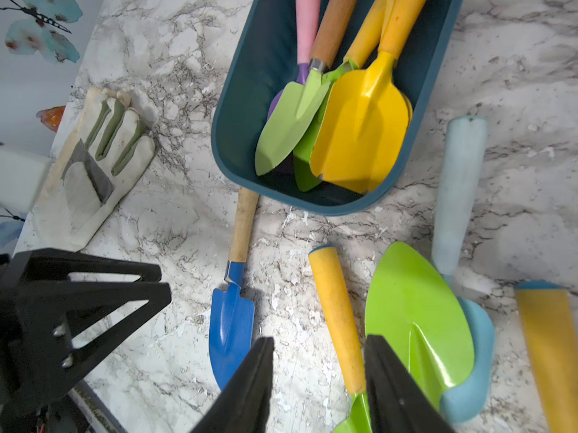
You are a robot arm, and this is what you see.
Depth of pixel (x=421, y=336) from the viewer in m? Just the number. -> 0.167
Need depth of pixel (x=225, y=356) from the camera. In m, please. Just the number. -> 0.249
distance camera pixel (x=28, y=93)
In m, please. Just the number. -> 0.504
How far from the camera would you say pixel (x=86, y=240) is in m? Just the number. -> 0.389
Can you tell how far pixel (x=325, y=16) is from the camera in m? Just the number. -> 0.211
